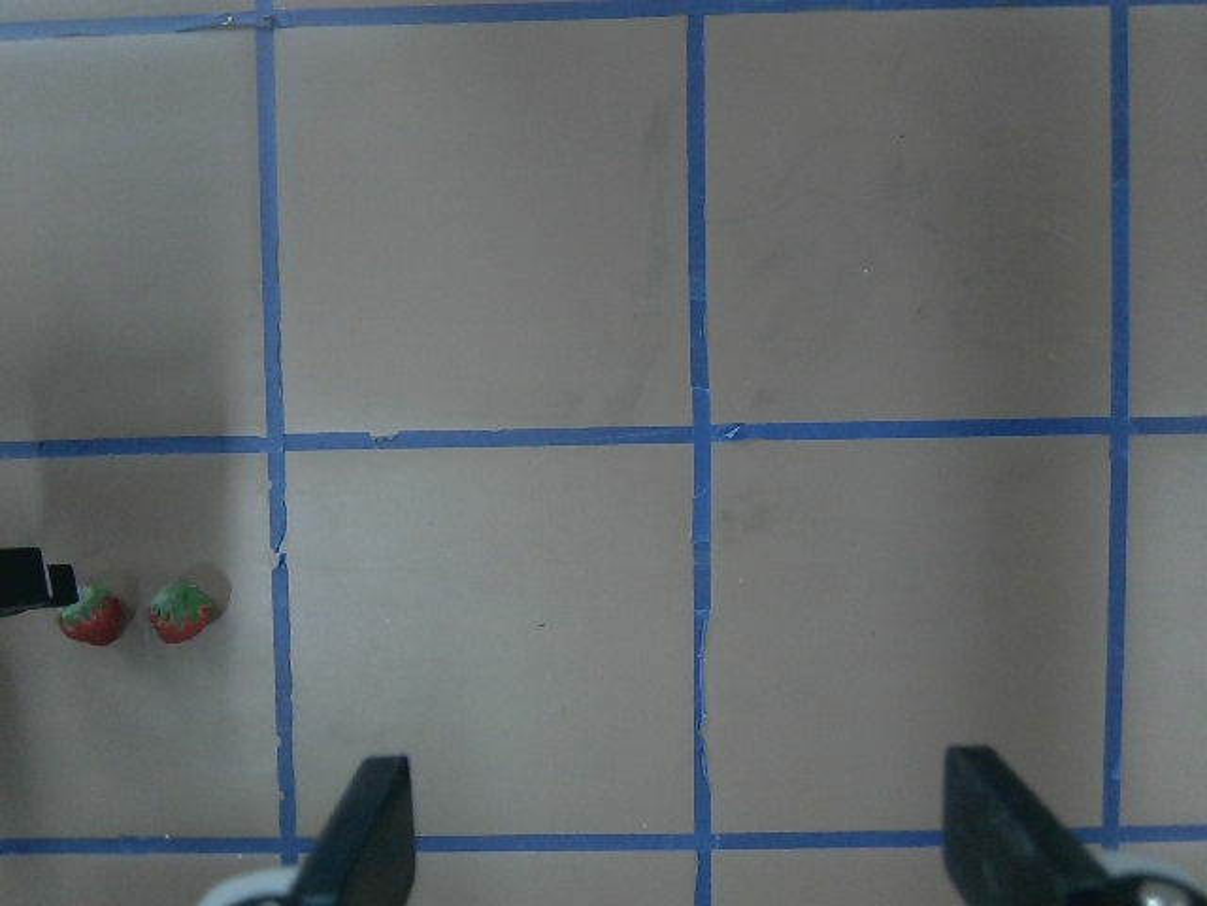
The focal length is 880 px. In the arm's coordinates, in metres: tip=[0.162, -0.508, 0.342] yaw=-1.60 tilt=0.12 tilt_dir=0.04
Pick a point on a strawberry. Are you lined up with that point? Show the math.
Strawberry: at (95, 621)
Where the gripper would land: (640, 562)
Error right in the image ~ -0.301 m
Error up in the image ~ -0.025 m
Image right, in the arm's axes = (cos(yaw), sin(yaw)) = (cos(-1.60), sin(-1.60)) = (-0.029, -1.000)
Image up, in the arm's axes = (-sin(yaw), cos(yaw)) = (1.000, -0.029)
Move = error right * image right + error up * image up = -0.301 * (-0.029, -1.000) + (-0.025) * (1.000, -0.029) = (-0.016, 0.302) m
Goal = tip + move = (0.162, -0.508) + (-0.016, 0.302) = (0.146, -0.206) m
Length of the move = sqrt((-0.016)**2 + 0.302**2) = 0.302 m
Lined up (within 0.02 m)? 0.302 >= 0.02, so no
